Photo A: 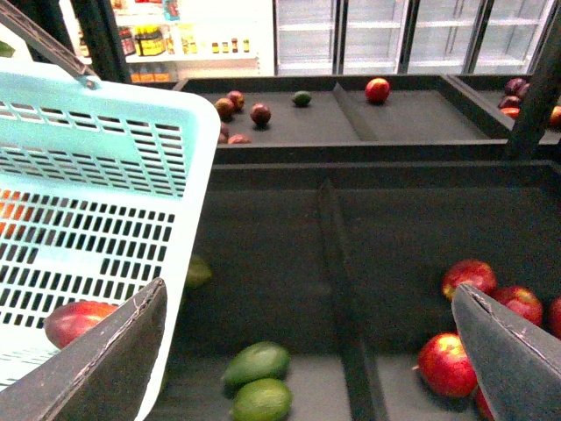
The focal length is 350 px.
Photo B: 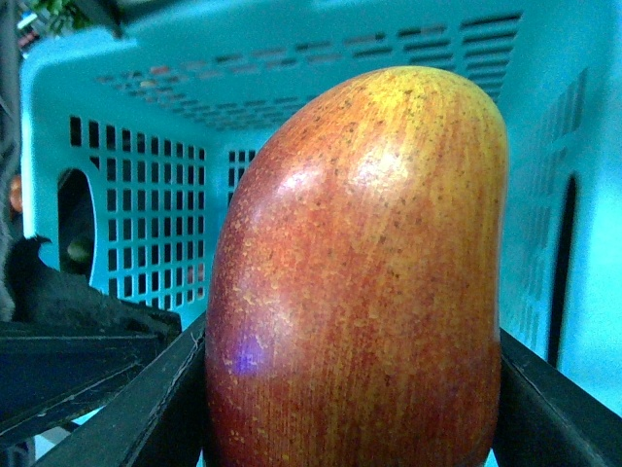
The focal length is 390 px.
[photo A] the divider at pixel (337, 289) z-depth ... 24.2 in
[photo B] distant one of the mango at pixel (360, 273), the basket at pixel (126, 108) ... The basket
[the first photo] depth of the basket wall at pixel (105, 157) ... 16.7 in
